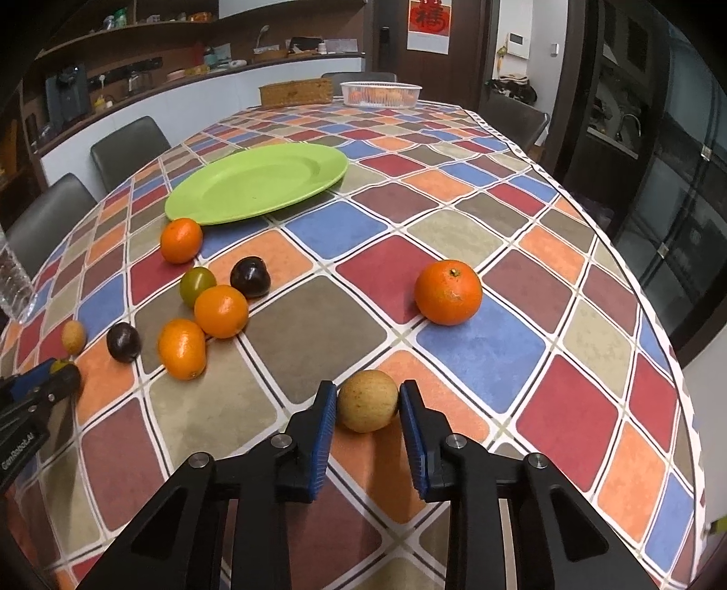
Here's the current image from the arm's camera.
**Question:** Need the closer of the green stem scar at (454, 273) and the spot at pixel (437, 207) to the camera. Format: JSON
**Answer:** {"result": "green stem scar at (454, 273)"}

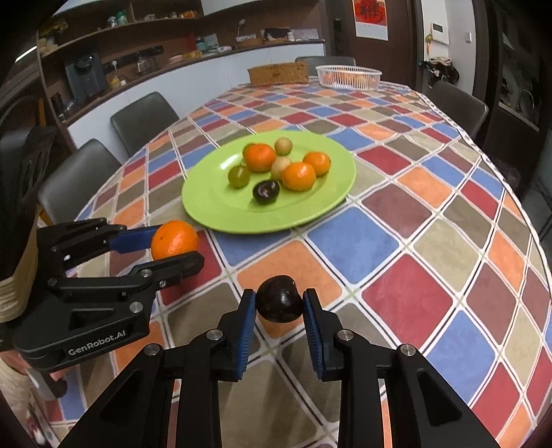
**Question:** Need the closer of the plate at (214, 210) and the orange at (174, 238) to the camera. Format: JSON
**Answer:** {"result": "orange"}

